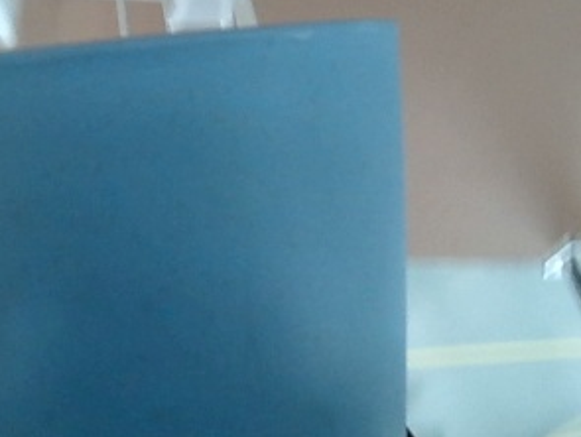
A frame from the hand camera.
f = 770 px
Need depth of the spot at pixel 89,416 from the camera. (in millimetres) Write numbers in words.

eighty-two millimetres

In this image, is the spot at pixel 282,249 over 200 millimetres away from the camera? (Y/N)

N

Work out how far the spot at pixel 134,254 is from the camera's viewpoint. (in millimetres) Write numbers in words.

seventy-seven millimetres

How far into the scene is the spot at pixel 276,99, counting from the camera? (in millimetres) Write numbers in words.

seventy-eight millimetres

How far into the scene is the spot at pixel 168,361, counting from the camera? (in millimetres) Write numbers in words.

eighty-two millimetres

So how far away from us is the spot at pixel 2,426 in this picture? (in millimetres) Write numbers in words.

eighty-four millimetres

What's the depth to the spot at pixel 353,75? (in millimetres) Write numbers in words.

eighty-three millimetres

